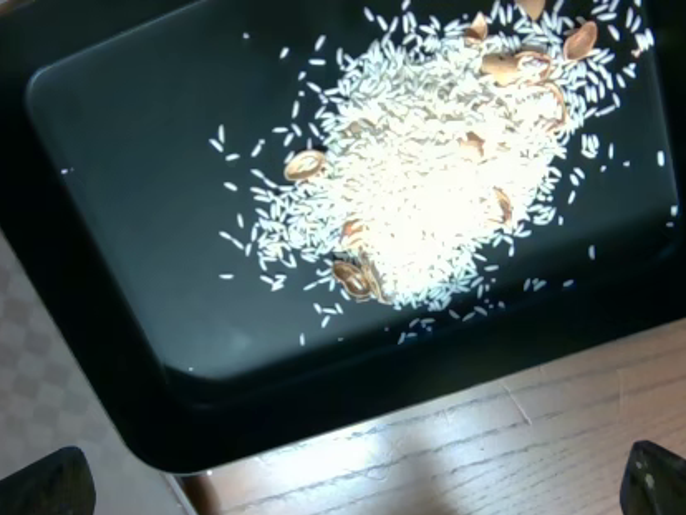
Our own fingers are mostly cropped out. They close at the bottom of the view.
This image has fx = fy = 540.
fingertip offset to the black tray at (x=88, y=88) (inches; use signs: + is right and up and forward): [-4.2, 2.3, 6.4]
